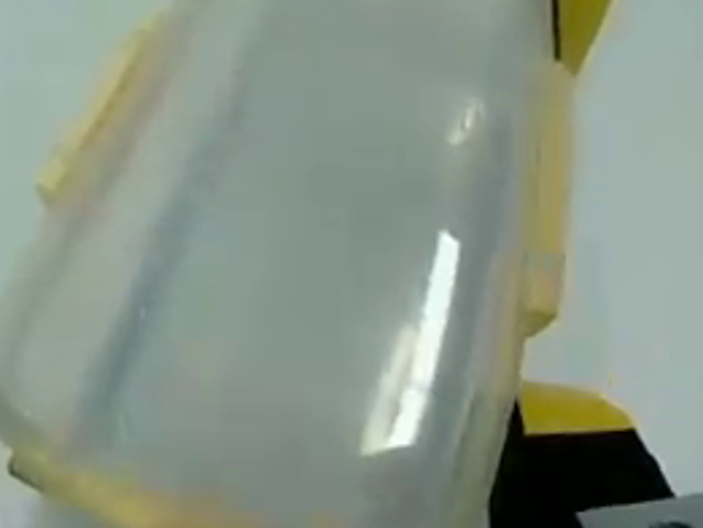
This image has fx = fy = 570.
### I'd like to know which is nearer the camera: the spot at pixel 28,211 or the spot at pixel 531,443. Use a full sentence.
In the depth comparison of the spot at pixel 28,211 and the spot at pixel 531,443, the closer one is the spot at pixel 531,443.

### The spot at pixel 639,206 from the spot at pixel 618,262, distance in cm? Use a full sentence.
The actual distance between the spot at pixel 639,206 and the spot at pixel 618,262 is close to 2.4 cm.

### How far away does the spot at pixel 639,206 sit from the point where this was shot in cm? Use a full sentence.
The distance from the camera to the spot at pixel 639,206 comes out to 18.8 cm.

### Could you check if the spot at pixel 569,308 is closer to the camera than 30 cm? Write 1 for yes and 0 for no.
1

### how far away is the spot at pixel 618,262 from the camera in this shot
In cm, please. Use a full sentence.
In camera coordinates, the spot at pixel 618,262 has a depth of 18.1 cm.

